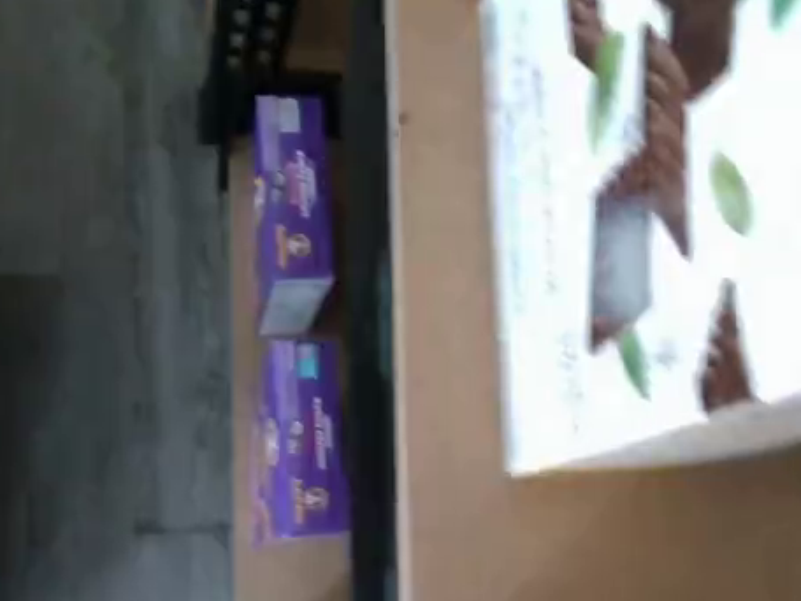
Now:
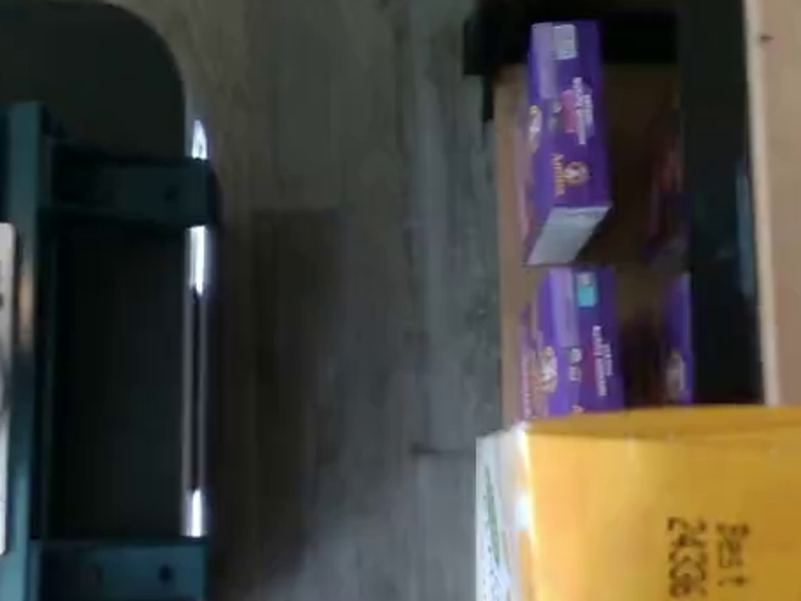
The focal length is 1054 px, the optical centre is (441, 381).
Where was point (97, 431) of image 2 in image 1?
out of view
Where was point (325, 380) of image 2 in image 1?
[40, 456]
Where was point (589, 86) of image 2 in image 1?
[311, 160]
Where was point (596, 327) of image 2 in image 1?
[316, 400]
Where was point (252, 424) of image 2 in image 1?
out of view
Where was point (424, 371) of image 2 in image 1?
[151, 446]
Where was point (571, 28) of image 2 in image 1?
[294, 103]
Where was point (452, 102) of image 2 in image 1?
[186, 170]
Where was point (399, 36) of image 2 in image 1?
[131, 100]
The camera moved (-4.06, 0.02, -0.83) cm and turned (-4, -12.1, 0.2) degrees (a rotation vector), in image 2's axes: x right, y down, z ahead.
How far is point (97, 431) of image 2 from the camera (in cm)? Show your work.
Match in image 1: out of view, so can't triangulate
Depth by eye ≈ 68.2 cm
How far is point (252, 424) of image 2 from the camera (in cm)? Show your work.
Match in image 1: out of view, so can't triangulate
Depth by eye ≈ 103.4 cm
